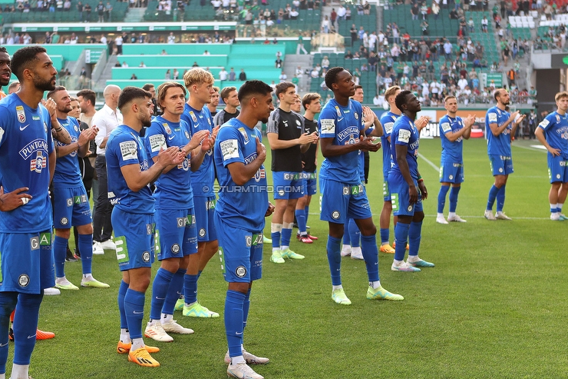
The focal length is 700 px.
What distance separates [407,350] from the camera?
19.2ft

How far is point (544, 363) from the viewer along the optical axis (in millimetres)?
5554

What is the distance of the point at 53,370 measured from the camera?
5.26 m

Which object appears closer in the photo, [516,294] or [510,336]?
[510,336]

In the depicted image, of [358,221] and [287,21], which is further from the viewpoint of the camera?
[287,21]

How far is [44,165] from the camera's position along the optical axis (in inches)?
183

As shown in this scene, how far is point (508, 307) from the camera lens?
7192 millimetres

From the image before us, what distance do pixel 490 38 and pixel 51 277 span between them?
143ft

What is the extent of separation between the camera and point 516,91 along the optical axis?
39460 millimetres

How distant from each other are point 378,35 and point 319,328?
40176 millimetres

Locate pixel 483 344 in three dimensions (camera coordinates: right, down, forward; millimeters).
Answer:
(1679, 1309, 6008)

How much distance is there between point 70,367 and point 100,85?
39890 mm

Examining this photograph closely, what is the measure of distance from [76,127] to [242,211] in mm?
3622

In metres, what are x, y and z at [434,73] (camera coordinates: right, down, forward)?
(8.79, -6.81, 41.65)

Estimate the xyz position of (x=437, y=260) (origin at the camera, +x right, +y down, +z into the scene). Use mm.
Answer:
(2072, 963, 9572)

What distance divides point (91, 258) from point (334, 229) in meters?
2.96

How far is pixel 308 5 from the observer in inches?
1942

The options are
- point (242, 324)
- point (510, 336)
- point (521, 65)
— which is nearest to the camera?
point (242, 324)

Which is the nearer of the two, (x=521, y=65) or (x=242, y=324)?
(x=242, y=324)

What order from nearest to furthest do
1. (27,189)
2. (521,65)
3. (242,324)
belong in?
(27,189) < (242,324) < (521,65)

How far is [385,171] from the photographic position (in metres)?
9.92

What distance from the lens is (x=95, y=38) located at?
48946 millimetres

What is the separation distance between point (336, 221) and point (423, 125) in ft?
8.47
